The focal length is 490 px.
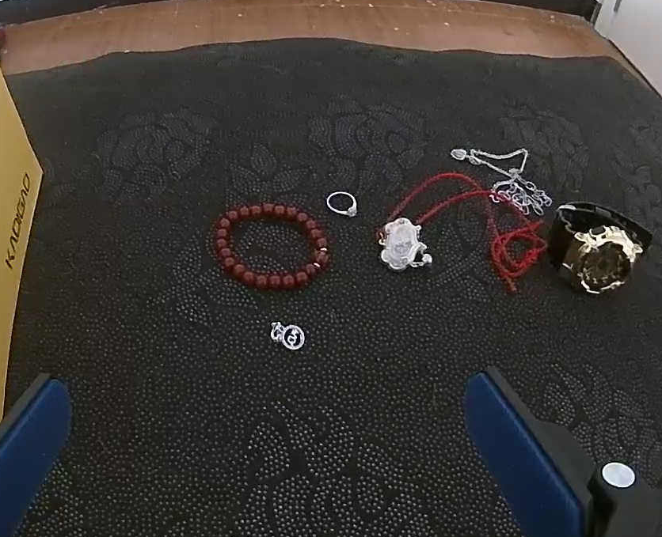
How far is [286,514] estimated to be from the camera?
0.209 meters

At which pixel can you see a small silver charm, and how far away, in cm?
(288, 336), 26.2 cm

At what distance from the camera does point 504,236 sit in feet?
1.035

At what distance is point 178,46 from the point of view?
1.192 meters

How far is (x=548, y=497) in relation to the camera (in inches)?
2.99

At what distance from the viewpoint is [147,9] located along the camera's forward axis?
4.286 feet

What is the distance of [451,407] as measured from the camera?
0.815 feet

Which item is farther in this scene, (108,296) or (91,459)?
(108,296)

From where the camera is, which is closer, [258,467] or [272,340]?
[258,467]

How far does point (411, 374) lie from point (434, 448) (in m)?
0.043

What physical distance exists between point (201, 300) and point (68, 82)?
273mm

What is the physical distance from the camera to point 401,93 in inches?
15.59

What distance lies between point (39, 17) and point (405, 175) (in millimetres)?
1579

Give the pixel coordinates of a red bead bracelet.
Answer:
[271, 243]

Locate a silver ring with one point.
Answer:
(340,203)

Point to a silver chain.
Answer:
[511, 177]

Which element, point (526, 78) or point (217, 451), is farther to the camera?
point (526, 78)

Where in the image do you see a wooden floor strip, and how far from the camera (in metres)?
(301, 17), 1.321 metres

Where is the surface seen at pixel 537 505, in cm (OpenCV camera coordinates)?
(4.0, 4.5, 7.9)

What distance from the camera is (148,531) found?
7.64 inches

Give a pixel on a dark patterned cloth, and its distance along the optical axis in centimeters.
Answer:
(260, 516), 20.7 centimeters

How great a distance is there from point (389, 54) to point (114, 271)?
1.055 ft

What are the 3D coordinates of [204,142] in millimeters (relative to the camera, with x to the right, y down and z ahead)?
(-92, -92, 340)
